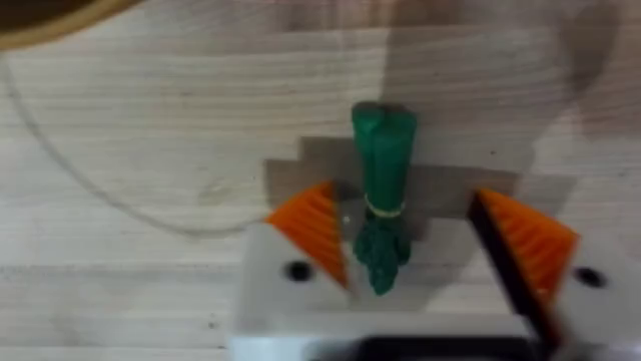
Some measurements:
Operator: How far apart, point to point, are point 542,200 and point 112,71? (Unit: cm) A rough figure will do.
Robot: 23 cm
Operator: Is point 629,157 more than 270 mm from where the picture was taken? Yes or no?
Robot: no
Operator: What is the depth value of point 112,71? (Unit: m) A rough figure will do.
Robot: 0.17 m
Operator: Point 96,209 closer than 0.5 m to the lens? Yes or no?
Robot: yes
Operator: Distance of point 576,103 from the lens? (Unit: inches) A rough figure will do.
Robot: 7 in
